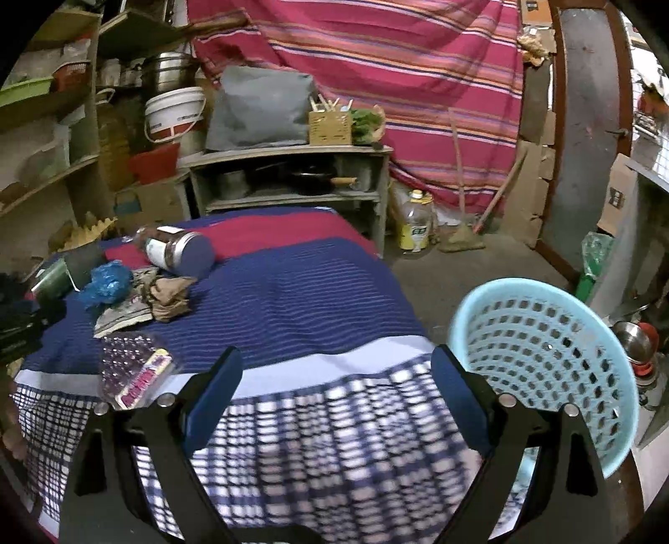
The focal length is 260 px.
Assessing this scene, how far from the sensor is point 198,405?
0.221 feet

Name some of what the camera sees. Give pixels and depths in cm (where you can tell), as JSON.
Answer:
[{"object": "light blue basket", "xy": [544, 347], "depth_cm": 25.8}, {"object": "bag", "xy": [107, 283]}, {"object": "oil bottle", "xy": [414, 226], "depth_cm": 118.3}]

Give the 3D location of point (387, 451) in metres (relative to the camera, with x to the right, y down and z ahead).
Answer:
(0.031, 0.106, 0.125)

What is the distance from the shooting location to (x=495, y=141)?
1182 millimetres

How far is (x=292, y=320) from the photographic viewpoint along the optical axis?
225 millimetres

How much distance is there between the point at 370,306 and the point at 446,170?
4.419 ft

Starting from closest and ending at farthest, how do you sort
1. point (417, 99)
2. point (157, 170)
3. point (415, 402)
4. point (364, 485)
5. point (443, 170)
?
point (364, 485) < point (415, 402) < point (157, 170) < point (417, 99) < point (443, 170)

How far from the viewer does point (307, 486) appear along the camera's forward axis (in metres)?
0.111

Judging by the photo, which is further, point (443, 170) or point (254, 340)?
point (443, 170)

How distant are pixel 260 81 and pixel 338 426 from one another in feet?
3.464

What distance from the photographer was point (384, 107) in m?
1.076

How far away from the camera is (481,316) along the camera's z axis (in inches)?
9.93

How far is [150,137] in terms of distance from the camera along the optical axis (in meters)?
0.813

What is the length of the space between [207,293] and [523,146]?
6.067 ft

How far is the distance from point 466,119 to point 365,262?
1.395 m

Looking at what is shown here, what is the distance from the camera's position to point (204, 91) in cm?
87.6

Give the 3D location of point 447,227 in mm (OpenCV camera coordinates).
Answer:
(659, -278, 1401)

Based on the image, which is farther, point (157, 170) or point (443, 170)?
point (443, 170)
